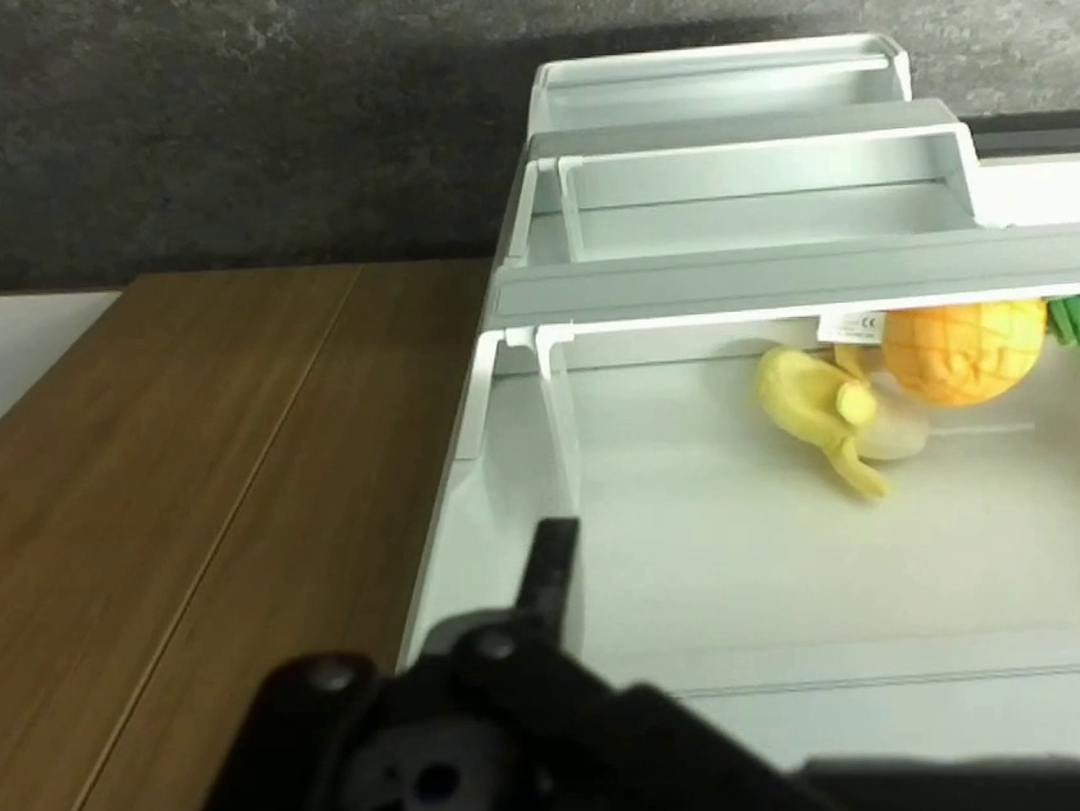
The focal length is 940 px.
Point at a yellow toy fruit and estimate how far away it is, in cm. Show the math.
Position in the image: (961, 348)
Endpoints: (885, 361), (1040, 348)
Size in pixels = sqrt((1040 - 885)**2 + (361 - 348)**2) = 156 px
Real size ~ 9.1 cm
Depth = focal length * real size / size in pixels = 940 * 9.1 / 156 = 54.8 cm
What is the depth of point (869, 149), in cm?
88.2
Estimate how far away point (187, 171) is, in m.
1.531
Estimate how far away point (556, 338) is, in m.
0.540
